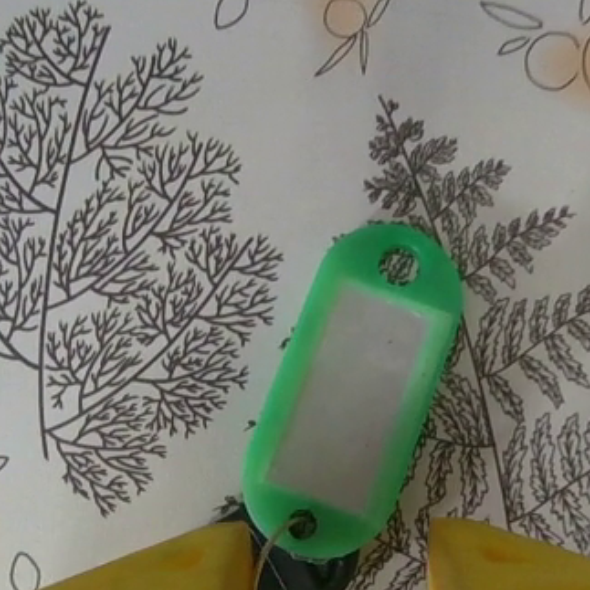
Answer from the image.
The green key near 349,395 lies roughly 2.1 cm from the fingertips.
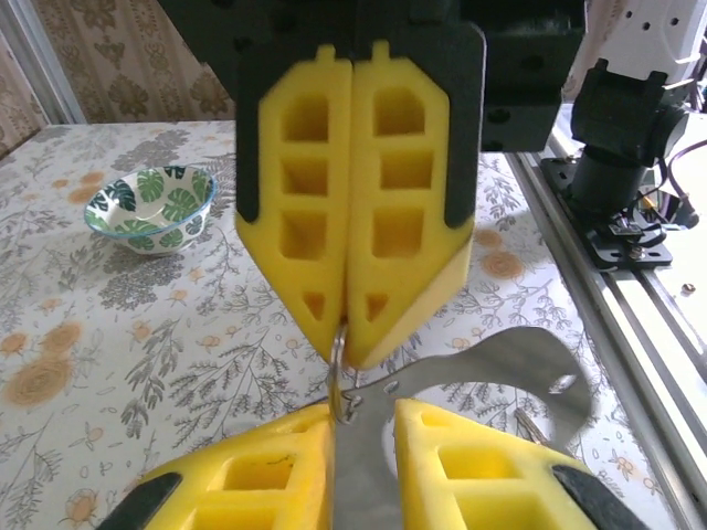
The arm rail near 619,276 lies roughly 38.4 cm from the fingertips.
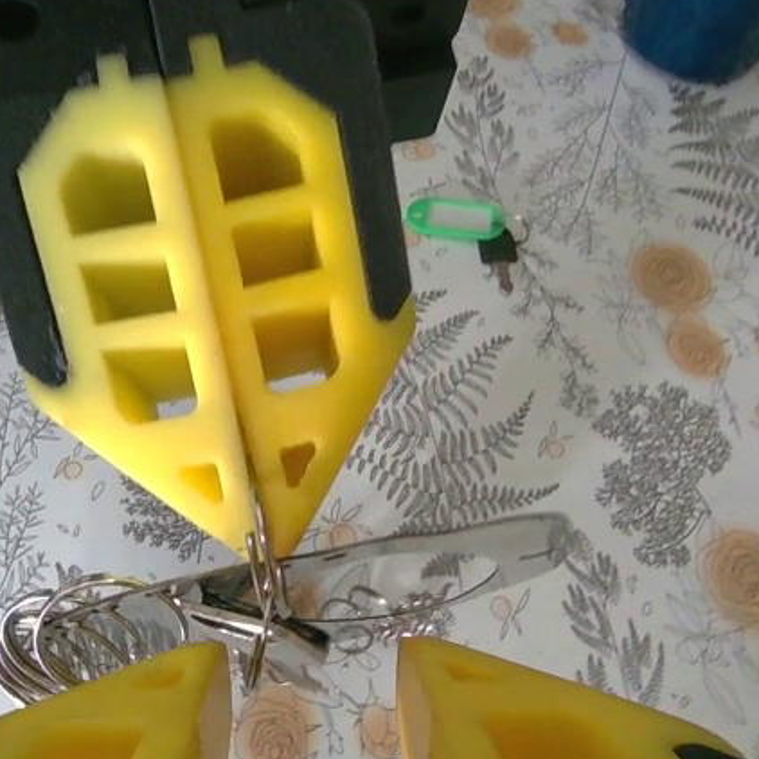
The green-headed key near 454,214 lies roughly 29.6 cm from the fingertips.
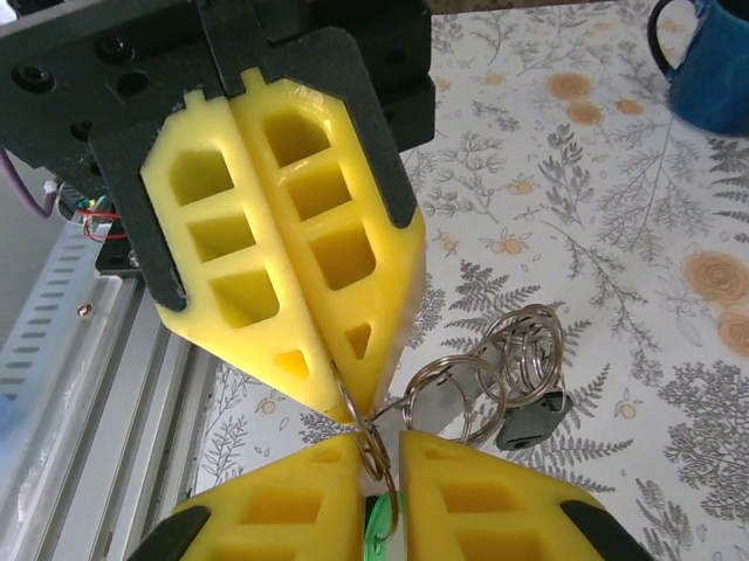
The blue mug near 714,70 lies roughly 38.5 cm from the fingertips.
